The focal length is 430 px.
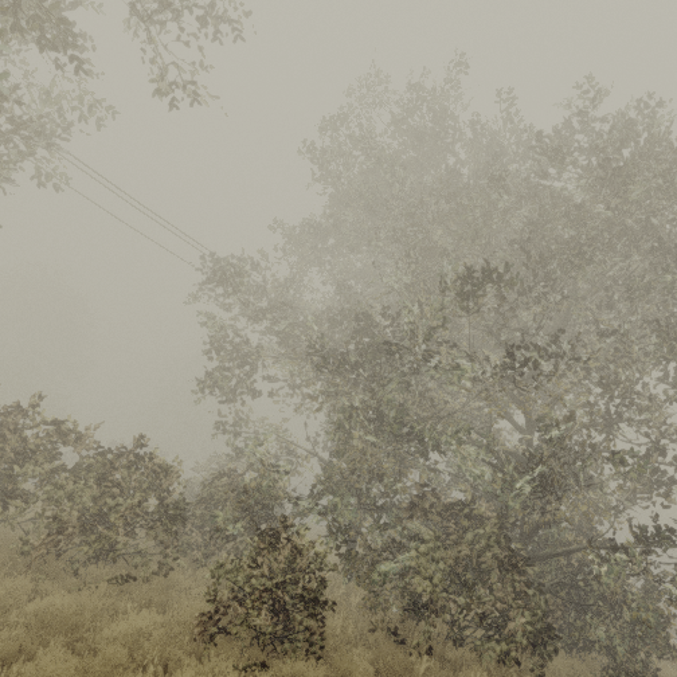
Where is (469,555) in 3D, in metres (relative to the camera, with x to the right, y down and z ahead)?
(2.61, 4.28, 8.17)

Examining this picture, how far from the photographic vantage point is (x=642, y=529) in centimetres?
716

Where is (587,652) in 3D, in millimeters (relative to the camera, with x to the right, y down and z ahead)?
(6493, 8138, 10454)

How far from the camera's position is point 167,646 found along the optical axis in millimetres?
6449

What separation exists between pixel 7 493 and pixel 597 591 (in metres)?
13.3

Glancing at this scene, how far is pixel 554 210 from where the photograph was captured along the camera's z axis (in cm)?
942

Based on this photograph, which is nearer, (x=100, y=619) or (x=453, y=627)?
(x=100, y=619)

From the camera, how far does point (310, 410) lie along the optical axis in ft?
58.1

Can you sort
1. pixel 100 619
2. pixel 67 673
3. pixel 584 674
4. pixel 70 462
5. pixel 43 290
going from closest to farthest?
pixel 67 673 → pixel 100 619 → pixel 584 674 → pixel 70 462 → pixel 43 290

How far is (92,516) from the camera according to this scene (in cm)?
905

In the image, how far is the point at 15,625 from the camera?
21.7 ft

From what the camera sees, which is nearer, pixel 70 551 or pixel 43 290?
pixel 70 551

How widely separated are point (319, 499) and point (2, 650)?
624 centimetres

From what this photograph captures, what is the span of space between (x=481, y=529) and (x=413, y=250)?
6.49 metres

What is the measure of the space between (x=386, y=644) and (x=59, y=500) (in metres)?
6.92

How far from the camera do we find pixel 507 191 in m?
9.43

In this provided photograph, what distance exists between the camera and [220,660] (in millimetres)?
6072

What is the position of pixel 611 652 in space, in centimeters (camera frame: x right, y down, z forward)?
(668, 764, 977)

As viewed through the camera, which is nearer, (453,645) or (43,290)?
(453,645)

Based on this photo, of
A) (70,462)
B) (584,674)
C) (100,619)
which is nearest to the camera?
(100,619)

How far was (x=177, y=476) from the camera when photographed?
928 cm

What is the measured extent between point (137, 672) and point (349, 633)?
160 inches
